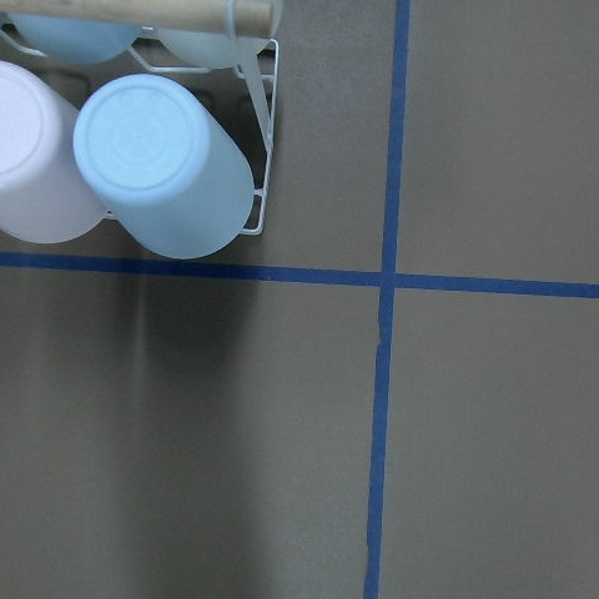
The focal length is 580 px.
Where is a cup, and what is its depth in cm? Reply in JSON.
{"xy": [154, 155], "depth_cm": 23.5}
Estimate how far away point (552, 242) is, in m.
0.40
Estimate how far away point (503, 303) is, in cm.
40.1
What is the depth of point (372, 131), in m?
0.40
